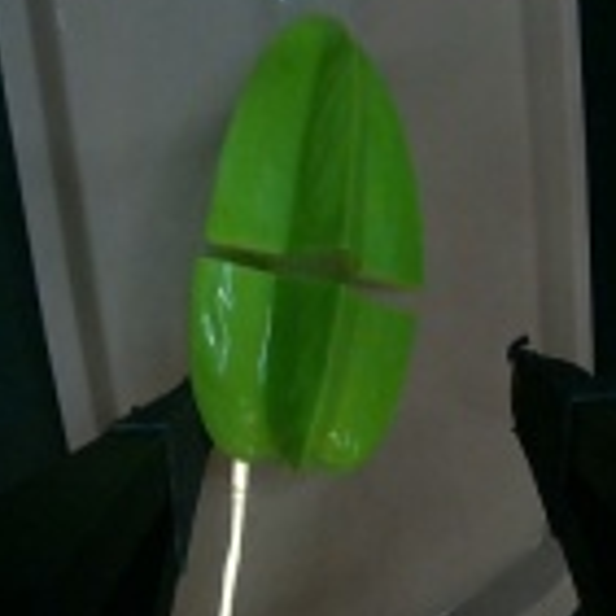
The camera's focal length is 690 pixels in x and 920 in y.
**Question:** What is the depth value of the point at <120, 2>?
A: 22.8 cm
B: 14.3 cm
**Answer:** B

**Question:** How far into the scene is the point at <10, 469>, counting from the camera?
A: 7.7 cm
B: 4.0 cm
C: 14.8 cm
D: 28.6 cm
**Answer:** C

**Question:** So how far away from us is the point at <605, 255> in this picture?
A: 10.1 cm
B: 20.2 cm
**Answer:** B

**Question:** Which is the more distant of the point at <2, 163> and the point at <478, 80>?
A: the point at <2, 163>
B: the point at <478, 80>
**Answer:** B

